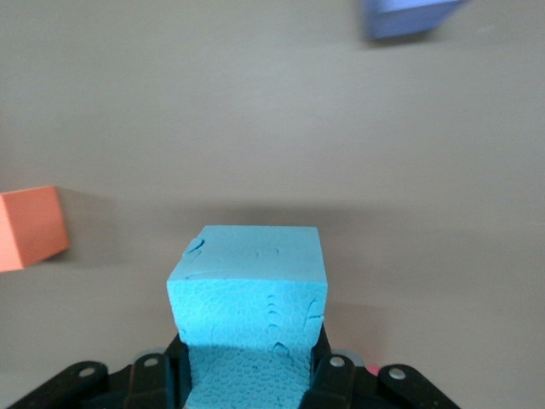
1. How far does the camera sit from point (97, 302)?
334 mm
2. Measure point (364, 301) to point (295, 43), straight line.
247 mm
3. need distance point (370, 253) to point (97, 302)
278 mm
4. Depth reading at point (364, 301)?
324 mm
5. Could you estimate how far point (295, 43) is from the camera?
282 mm
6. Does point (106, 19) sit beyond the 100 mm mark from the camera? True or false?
True
